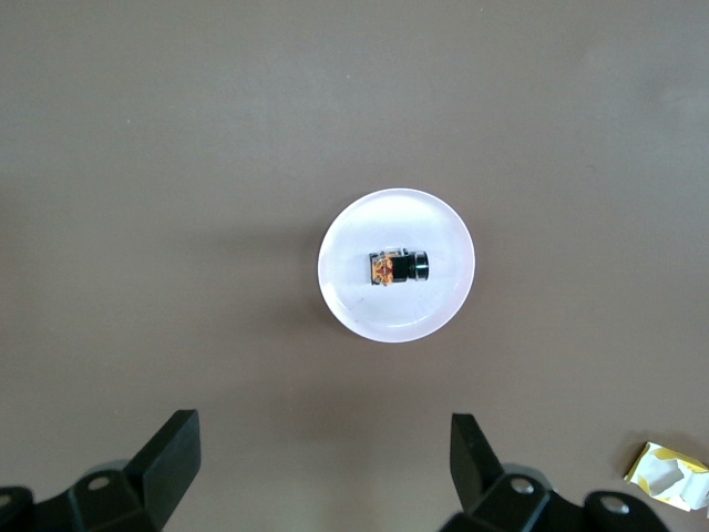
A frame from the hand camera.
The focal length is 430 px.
Operator: Which sits in front relative to the camera, the yellow wrapper at [668, 474] or the point at [571, 183]? Answer in a sentence.
Robot: Pretty sure it's the point at [571, 183].
Operator: between the point at [492, 421] and the point at [473, 130] which is further from camera
Answer in a sentence.
Robot: That would be the point at [492, 421].
Operator: Does the gap between the lens and the point at [187, 154] exceed 0.81 m? Reply YES or NO.
Robot: NO
Operator: Say the depth of the point at [586, 206]. Tell me briefly.
Robot: Estimated at 0.524 m.
Operator: How far is it from the point at [492, 421] over to the yellow wrapper at [668, 474]? Tell me briefly.
Robot: Around 0.271 m, point to point.
Operator: Is it the case that the point at [478, 415] lies farther from the camera than the point at [379, 186]? Reply YES or NO.
Robot: YES
Operator: how far between the point at [571, 183] and the point at [478, 415]
Tell me briefly.
Robot: Approximately 0.322 m.
